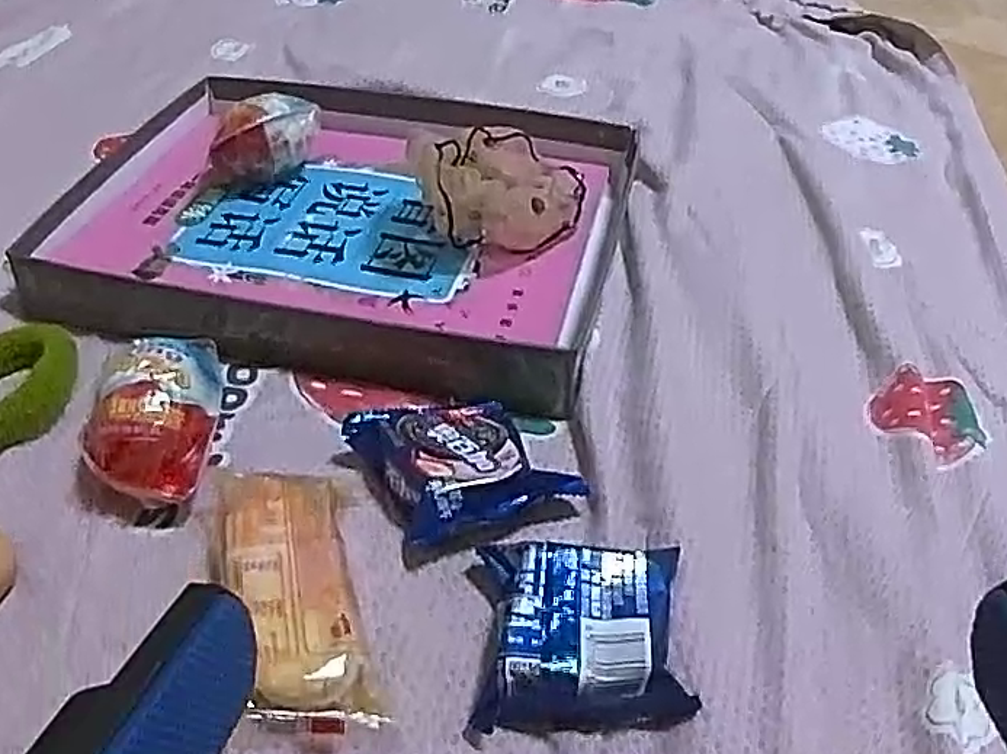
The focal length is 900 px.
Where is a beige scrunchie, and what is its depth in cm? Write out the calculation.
Location: (502, 186)
Opposite edges: (413, 138), (563, 238)
Span in pixels = sqrt((563 - 413)^2 + (238 - 138)^2) = 180 px
Real span ≈ 9.9 cm
Depth = focal length * real span / span in pixels = 900 * 9.9 / 180 = 49.5 cm
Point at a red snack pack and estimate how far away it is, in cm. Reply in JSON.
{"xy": [151, 433], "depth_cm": 29.3}
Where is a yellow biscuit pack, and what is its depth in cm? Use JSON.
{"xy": [289, 587], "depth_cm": 25.5}
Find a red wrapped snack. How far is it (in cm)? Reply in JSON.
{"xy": [262, 134], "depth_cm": 48.2}
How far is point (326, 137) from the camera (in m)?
0.56
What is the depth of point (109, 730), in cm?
7.4
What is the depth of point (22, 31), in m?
0.66
